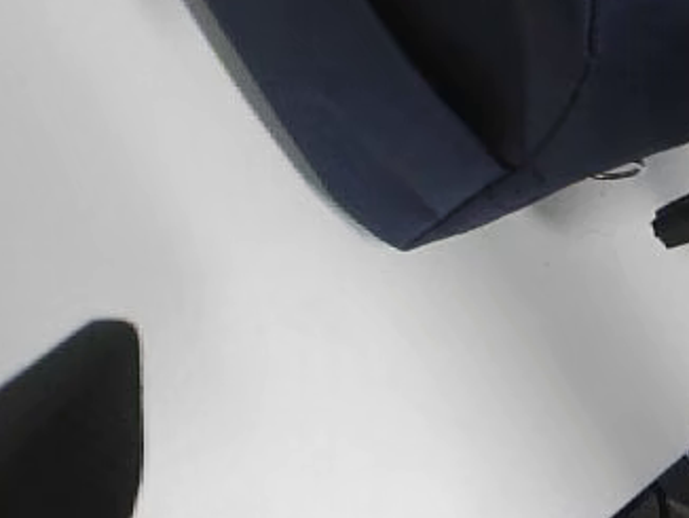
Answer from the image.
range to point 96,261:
14.1 inches
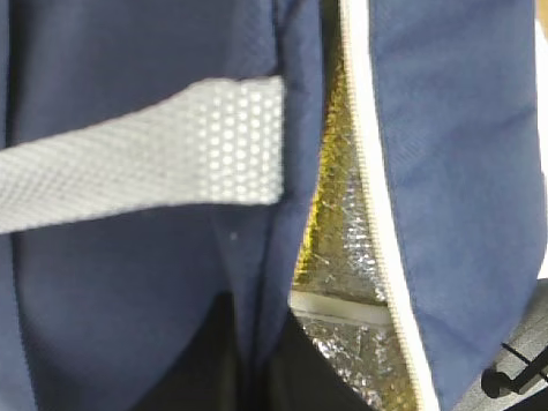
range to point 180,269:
4.9 inches
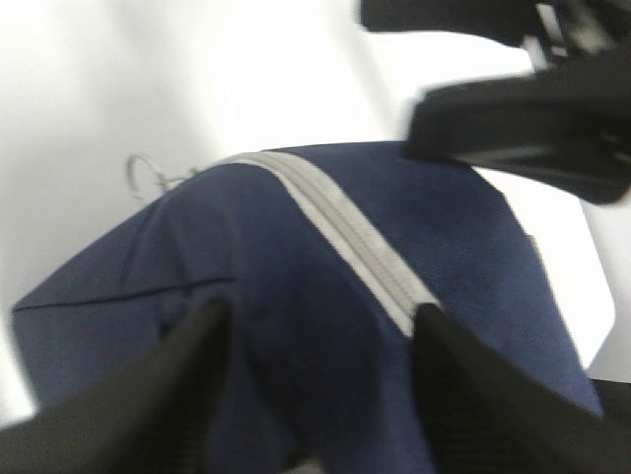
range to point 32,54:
10.5 inches
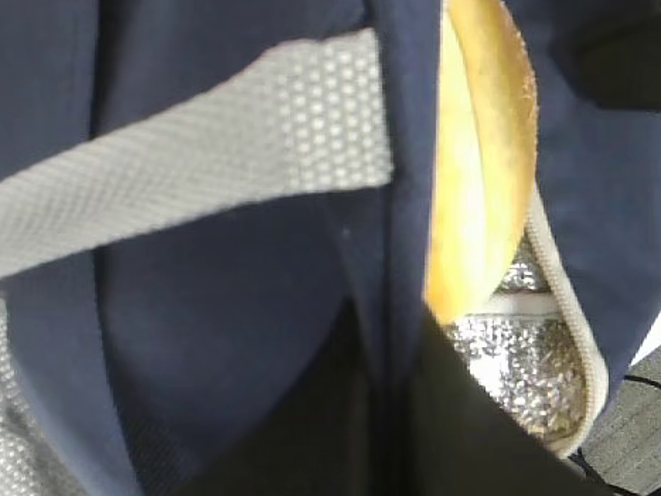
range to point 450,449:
2.9 inches
